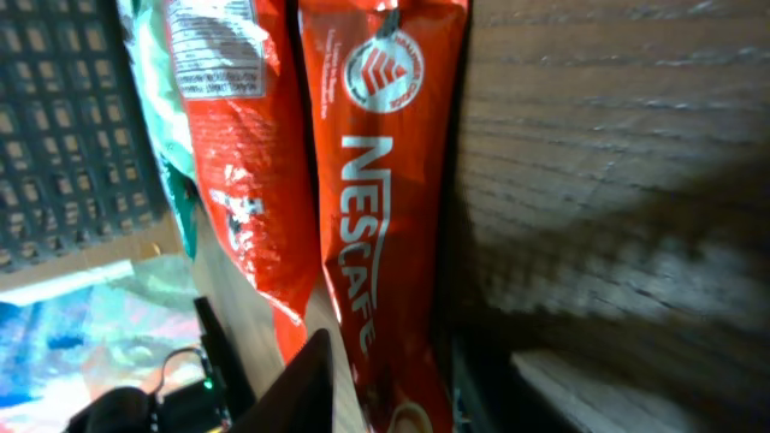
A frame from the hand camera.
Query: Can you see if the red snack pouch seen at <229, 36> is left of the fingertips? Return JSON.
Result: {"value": true}
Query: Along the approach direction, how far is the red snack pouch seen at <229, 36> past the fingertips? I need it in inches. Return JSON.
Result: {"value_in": 2.3}
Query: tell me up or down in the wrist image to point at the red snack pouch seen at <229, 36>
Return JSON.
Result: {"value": "up"}
